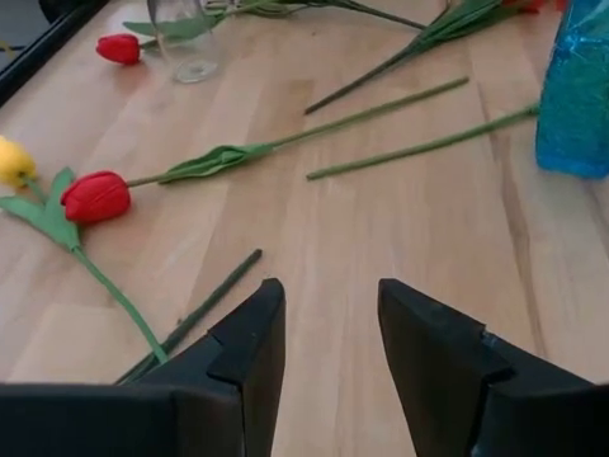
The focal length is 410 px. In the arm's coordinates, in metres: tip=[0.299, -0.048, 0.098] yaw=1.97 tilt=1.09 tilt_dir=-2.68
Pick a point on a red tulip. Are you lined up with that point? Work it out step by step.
Red tulip: pixel (95, 198)
Going straight down, the gripper lands at: (342, 434)
Error right in the image: about -0.164 m
Error up in the image: about 0.155 m
Image right, in the arm's axes = (cos(yaw), sin(yaw)) = (cos(1.97), sin(1.97)) = (-0.389, 0.921)
Image up, in the arm's axes = (-sin(yaw), cos(yaw)) = (-0.921, -0.389)
Move = error right * image right + error up * image up = -0.164 * (-0.389, 0.921) + 0.155 * (-0.921, -0.389) = (-0.079, -0.211) m
Target = tip + move = (0.299, -0.048) + (-0.079, -0.211) = (0.220, -0.259) m
Length of the move = sqrt((-0.079)^2 + (-0.211)^2) = 0.225 m
Lined up (within 0.02 m)? 0.225 >= 0.02, so no
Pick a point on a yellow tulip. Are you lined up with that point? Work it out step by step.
Yellow tulip: pixel (12, 165)
Going straight down, the gripper lands at: (342, 434)
Error right in the image: about -0.255 m
Error up in the image: about 0.206 m
Image right, in the arm's axes = (cos(yaw), sin(yaw)) = (cos(1.97), sin(1.97)) = (-0.389, 0.921)
Image up, in the arm's axes = (-sin(yaw), cos(yaw)) = (-0.921, -0.389)
Move = error right * image right + error up * image up = -0.255 * (-0.389, 0.921) + 0.206 * (-0.921, -0.389) = (-0.091, -0.315) m
Target = tip + move = (0.299, -0.048) + (-0.091, -0.315) = (0.208, -0.363) m
Length of the move = sqrt((-0.091)^2 + (-0.315)^2) = 0.328 m
Lined up (within 0.02 m)? 0.328 >= 0.02, so no
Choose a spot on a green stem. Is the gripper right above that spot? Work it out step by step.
Green stem: pixel (513, 118)
Going straight down, the gripper lands at: (342, 434)
Error right in the image: about 0.148 m
Error up in the image: about 0.220 m
Image right, in the arm's axes = (cos(yaw), sin(yaw)) = (cos(1.97), sin(1.97)) = (-0.389, 0.921)
Image up, in the arm's axes = (-sin(yaw), cos(yaw)) = (-0.921, -0.389)
Move = error right * image right + error up * image up = 0.148 * (-0.389, 0.921) + 0.220 * (-0.921, -0.389) = (-0.260, 0.051) m
Target = tip + move = (0.299, -0.048) + (-0.260, 0.051) = (0.039, 0.003) m
Length of the move = sqrt((-0.260)^2 + 0.051^2) = 0.265 m
Lined up (within 0.02 m)? 0.265 >= 0.02, so no
